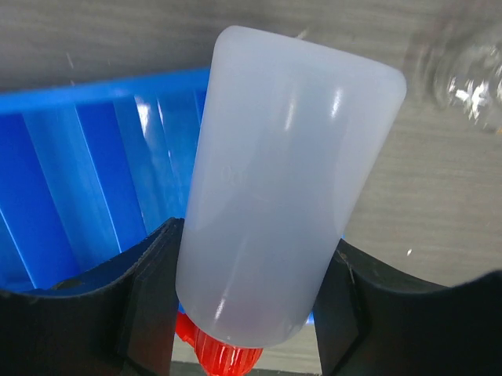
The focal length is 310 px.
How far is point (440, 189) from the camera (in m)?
0.297
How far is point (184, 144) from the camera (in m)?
0.278
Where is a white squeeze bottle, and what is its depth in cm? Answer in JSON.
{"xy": [300, 113], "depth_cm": 7.8}
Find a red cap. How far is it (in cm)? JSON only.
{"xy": [222, 359], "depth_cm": 12.7}
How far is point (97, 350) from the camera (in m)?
0.064
